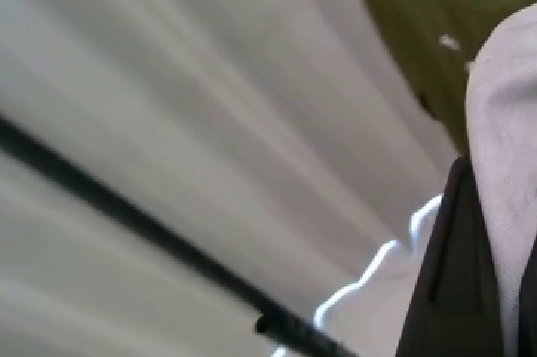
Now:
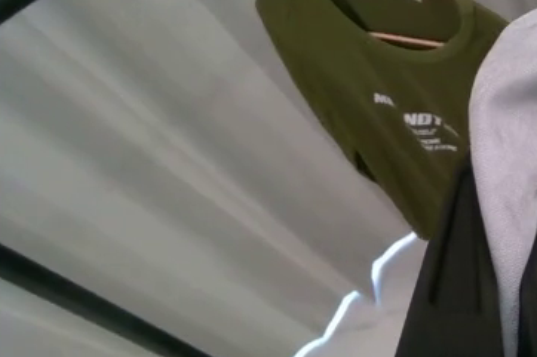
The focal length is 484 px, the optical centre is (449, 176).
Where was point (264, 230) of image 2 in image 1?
[310, 172]
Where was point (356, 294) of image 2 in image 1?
[394, 243]
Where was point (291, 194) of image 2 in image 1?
[338, 139]
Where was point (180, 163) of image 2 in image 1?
[233, 99]
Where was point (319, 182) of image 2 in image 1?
[366, 130]
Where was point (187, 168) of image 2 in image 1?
[240, 104]
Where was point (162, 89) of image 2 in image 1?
[219, 22]
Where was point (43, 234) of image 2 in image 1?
[104, 158]
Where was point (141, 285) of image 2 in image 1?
[191, 215]
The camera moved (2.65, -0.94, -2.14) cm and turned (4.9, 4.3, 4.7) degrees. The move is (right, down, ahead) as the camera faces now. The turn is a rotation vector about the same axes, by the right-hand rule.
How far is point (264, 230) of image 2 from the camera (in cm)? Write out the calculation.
Match in image 1: (310, 172)
Lens distortion: small
With the camera's turn undone = (310, 172) rotated by (-4.9, -4.3, -4.7) degrees = (271, 227)
Disparity in x = 271 - 264 = 7 px, too small to triangulate
Depth ≈ 122.9 cm
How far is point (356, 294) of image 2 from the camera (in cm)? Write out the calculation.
Match in image 1: (394, 243)
Lens distortion: small
With the camera's turn undone = (394, 243) rotated by (-4.9, -4.3, -4.7) degrees = (363, 293)
Disparity in x = 363 - 356 = 7 px, too small to triangulate
Depth ≈ 147.5 cm
